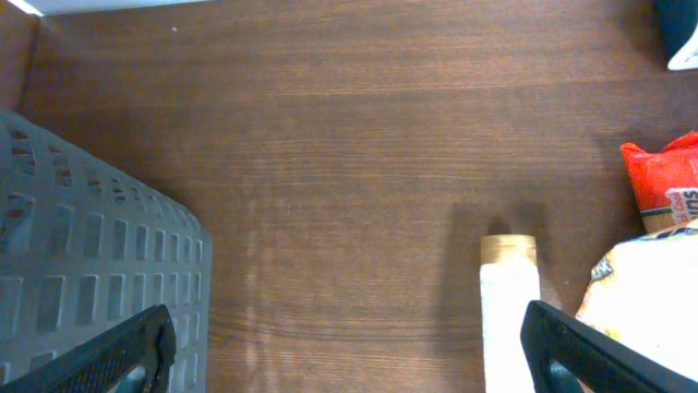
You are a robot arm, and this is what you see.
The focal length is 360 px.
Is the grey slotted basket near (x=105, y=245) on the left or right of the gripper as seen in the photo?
It's left for the grey slotted basket near (x=105, y=245).
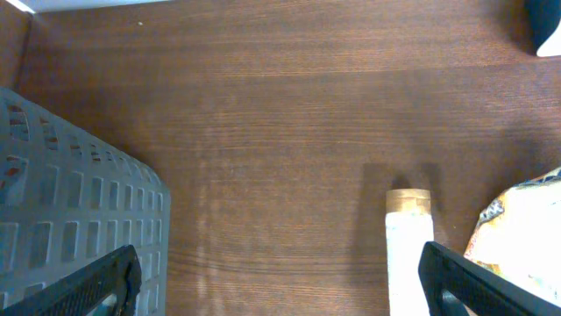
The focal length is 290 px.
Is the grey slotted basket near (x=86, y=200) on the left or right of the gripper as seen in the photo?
It's left for the grey slotted basket near (x=86, y=200).
